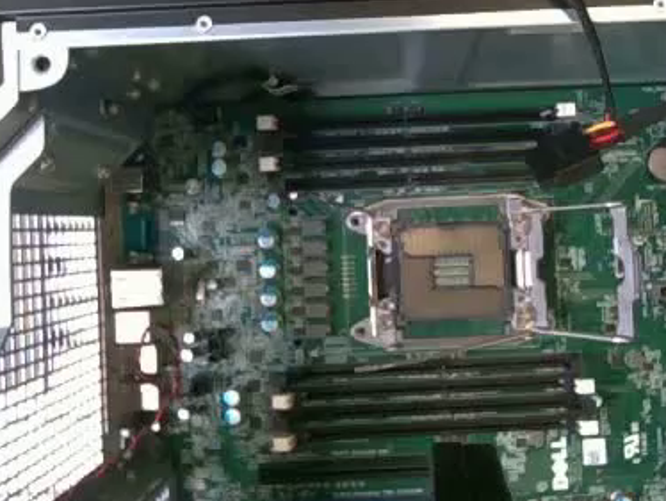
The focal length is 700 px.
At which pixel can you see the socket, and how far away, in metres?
[447,275], 0.356 metres

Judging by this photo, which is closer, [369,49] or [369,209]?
[369,49]

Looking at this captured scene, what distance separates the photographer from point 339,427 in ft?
1.193

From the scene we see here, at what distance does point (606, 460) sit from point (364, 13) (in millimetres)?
263

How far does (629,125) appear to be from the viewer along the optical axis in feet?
0.715

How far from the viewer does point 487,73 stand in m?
0.323

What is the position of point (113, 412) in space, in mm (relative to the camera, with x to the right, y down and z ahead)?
(-102, 75, 346)

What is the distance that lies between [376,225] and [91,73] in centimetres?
15.5

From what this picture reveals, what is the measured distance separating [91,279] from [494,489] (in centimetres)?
24.7

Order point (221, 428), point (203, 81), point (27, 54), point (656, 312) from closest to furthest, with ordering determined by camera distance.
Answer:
1. point (27, 54)
2. point (203, 81)
3. point (656, 312)
4. point (221, 428)

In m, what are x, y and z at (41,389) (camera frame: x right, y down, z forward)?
(-0.105, 0.050, 0.271)

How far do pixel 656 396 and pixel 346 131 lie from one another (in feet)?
0.685

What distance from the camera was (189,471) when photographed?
0.375 meters

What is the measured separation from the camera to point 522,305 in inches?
13.78

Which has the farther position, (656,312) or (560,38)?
(656,312)

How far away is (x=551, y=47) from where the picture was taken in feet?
0.911

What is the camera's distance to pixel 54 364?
0.942ft

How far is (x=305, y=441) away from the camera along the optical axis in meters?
0.366
